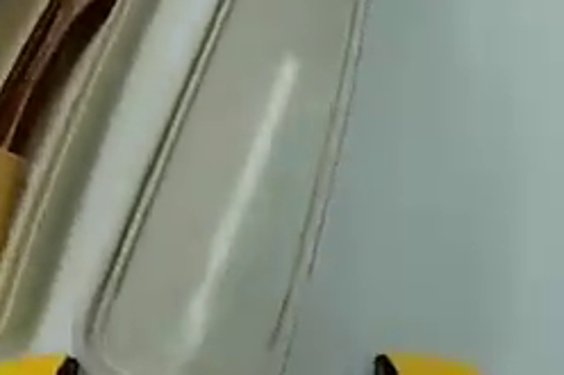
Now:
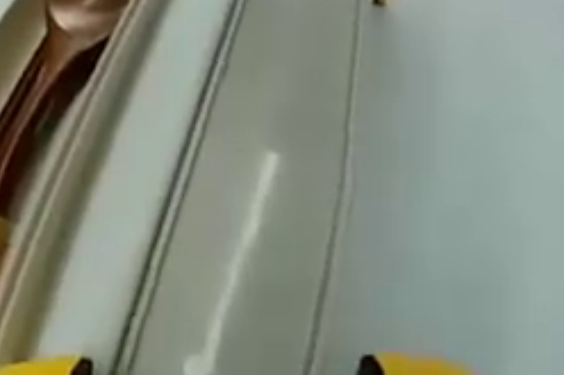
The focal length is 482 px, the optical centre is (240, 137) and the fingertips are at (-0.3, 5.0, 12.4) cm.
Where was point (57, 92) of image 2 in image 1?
[74, 35]
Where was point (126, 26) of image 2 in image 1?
out of view
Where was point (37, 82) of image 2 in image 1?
[54, 26]
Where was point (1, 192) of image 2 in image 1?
[19, 131]
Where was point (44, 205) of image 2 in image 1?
[62, 145]
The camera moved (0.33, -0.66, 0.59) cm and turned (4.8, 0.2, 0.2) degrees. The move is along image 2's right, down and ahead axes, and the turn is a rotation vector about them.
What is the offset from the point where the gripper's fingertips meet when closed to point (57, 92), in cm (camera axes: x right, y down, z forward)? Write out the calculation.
Match in image 1: (74, 35)
Lens distortion: significant, but it mostly cancels in the depth
With the camera's turn undone = (74, 35) rotated by (-4.8, -0.2, -0.2) degrees = (74, 77)
Shift in x = 74 - 57 = 17 px
Pixels from centre = 74 - 240 = -166 px
Depth = (focal length * move right - pixels from centre * move ahead) / shift = (482 * 0.33 - (-166) * 0.59) / 17 = (159.06 - (-97.94)) / 17 = 257 / 17 = 15.1 cm
Right of the camera ≈ -6.0 cm
Down from the camera ≈ -1.5 cm
From the fingertips = (right, down, depth) - fingertips = (-6.0, -1.5, 15.1) - (-0.3, 5.0, 12.4) = (-5.7, -6.5, 2.7) cm
Is that point where the fingertips would close? no
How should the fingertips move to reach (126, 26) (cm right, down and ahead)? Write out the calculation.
Match in image 1: out of view, so can't triangulate
Estimated depth ≈ 16.4 cm
Right of the camera ≈ -4.0 cm
Down from the camera ≈ -3.9 cm
From the fingertips = (right, down, depth) - fingertips = (-4.0, -3.9, 16.4) - (-0.3, 5.0, 12.4) = (-3.7, -8.9, 4.0) cm
Is that point where the fingertips would close? no
